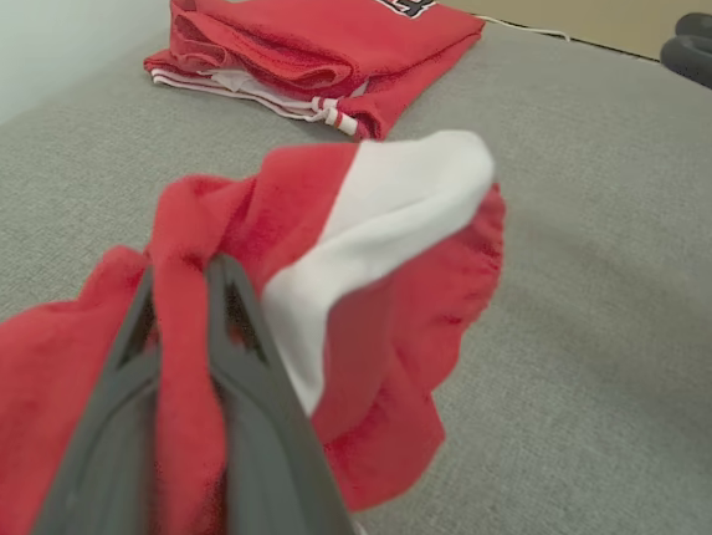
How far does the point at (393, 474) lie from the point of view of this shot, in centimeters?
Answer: Somewhere near 16cm.
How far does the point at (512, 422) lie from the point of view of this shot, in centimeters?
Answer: Somewhere near 24cm.
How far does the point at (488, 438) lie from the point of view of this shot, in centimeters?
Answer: Somewhere near 24cm.
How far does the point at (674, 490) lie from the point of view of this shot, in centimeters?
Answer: Somewhere near 24cm.
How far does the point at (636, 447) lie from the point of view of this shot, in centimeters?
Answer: Somewhere near 25cm.
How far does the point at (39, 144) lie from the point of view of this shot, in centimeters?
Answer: Somewhere near 33cm.
